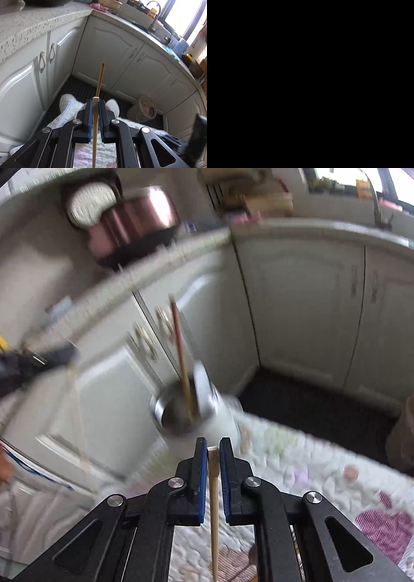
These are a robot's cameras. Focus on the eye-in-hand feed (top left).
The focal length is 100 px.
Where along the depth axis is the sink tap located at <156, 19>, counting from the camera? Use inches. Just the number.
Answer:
31.6
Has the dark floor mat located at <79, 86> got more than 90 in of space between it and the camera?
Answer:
No
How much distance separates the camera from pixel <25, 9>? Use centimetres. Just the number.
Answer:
21.8
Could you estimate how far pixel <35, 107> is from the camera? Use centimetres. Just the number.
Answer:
42.2
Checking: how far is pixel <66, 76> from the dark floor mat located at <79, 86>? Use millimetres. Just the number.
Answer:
193
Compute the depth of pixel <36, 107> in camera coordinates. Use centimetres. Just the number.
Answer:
43.4
